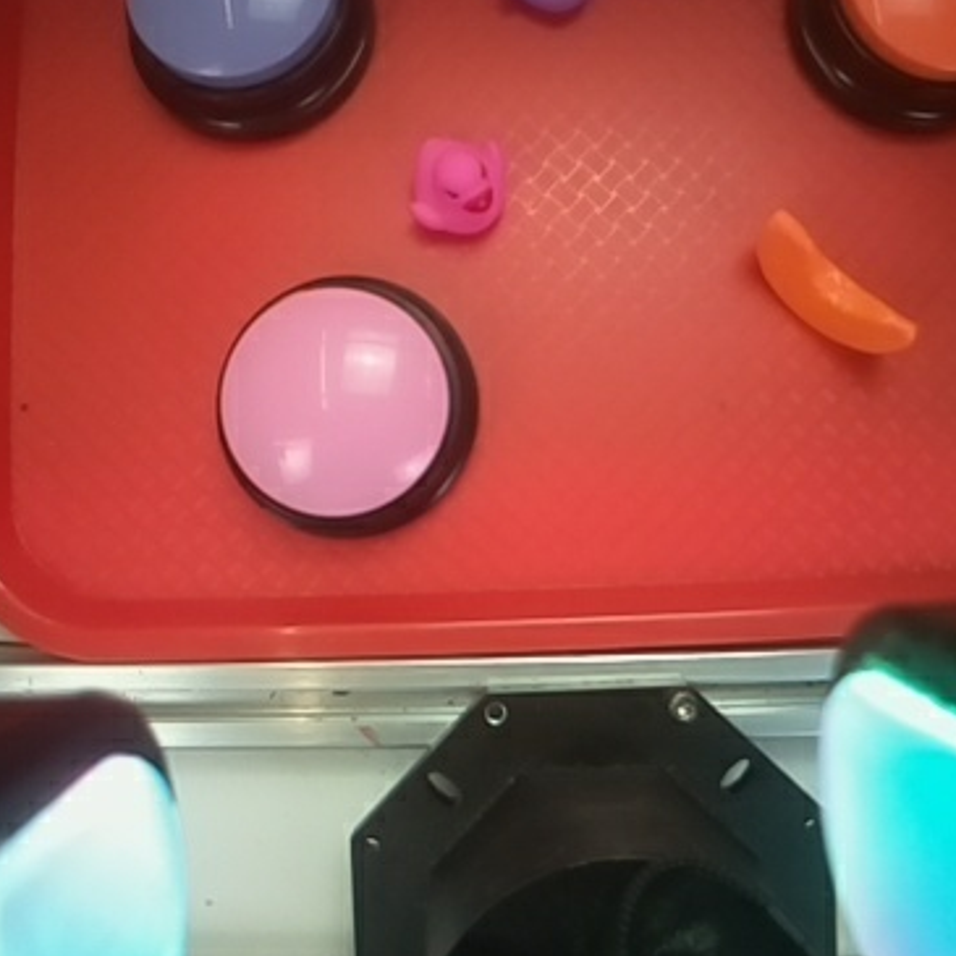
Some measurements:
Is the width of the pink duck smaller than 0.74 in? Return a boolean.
False
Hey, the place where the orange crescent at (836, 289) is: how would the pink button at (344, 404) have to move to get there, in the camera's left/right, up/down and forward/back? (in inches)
6.4 in right, 1.5 in up, 0.6 in forward
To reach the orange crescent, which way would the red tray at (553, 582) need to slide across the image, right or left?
Right
